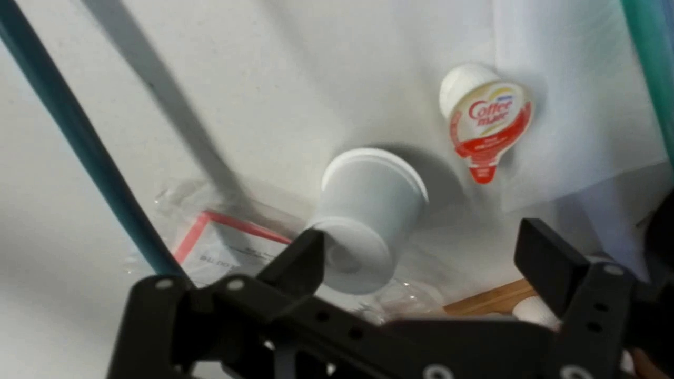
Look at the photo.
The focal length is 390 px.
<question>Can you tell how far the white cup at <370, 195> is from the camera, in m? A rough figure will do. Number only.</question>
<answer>0.16</answer>
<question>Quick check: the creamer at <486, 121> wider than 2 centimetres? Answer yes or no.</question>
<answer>Yes.</answer>
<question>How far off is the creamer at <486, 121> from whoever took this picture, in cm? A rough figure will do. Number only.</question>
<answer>15</answer>
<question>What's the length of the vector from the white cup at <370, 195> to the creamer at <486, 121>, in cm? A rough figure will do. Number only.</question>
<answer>5</answer>
